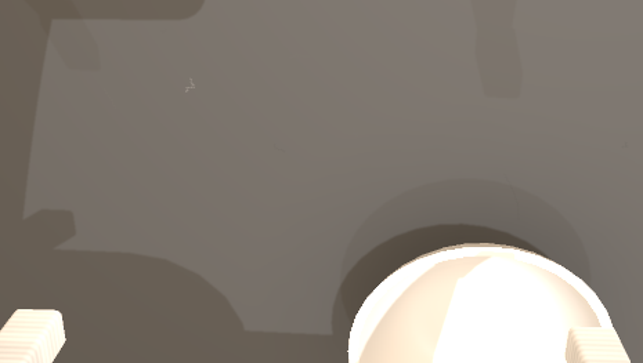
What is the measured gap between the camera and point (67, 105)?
0.720ft

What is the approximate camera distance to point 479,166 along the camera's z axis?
213mm

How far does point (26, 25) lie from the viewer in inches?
8.21

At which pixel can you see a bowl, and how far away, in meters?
(473, 348), 0.240 meters

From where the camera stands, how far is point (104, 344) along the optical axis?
0.263 metres

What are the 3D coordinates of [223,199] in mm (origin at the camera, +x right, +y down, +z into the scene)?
(-31, 5, 229)

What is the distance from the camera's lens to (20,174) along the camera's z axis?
0.765 ft

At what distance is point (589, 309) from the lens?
0.209 metres

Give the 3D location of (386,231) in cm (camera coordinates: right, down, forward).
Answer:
(2.1, 1.6, 22.7)

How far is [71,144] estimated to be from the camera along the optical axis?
0.226m

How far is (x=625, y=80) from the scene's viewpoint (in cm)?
19.5
